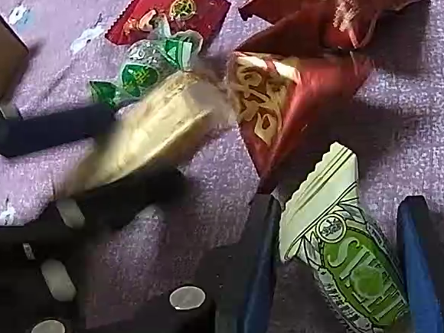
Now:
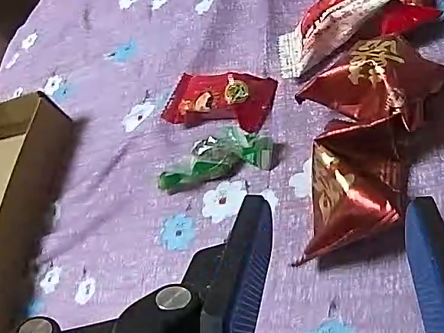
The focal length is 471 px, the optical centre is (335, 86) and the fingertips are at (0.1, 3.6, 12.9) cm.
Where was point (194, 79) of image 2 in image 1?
out of view
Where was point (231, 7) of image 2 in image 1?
out of view
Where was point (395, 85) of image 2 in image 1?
out of view
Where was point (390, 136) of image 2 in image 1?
[335, 55]
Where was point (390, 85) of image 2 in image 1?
out of view
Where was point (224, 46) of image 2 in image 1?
out of view
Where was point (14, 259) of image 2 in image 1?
out of view
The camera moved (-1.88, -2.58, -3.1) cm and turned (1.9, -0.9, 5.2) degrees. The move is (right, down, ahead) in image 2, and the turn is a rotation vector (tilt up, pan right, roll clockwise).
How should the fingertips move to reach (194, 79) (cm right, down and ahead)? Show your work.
In image 1: out of view, so can't triangulate
Depth ~ 26.8 cm
Right of the camera ~ -8.3 cm
Down from the camera ~ -0.4 cm
Offset = (right, down, depth) - fingertips = (-8.3, -0.4, 26.8) - (0.1, 3.6, 12.9) = (-8.4, -4.0, 13.9) cm
Is that point where the fingertips would close? no
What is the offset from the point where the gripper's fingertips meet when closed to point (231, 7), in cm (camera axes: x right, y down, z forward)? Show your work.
In image 1: out of view, so can't triangulate
Depth ~ 31.4 cm
Right of the camera ~ -7.1 cm
Down from the camera ~ -5.4 cm
Offset = (right, down, depth) - fingertips = (-7.1, -5.4, 31.4) - (0.1, 3.6, 12.9) = (-7.2, -9.0, 18.5) cm
Is that point where the fingertips would close? no
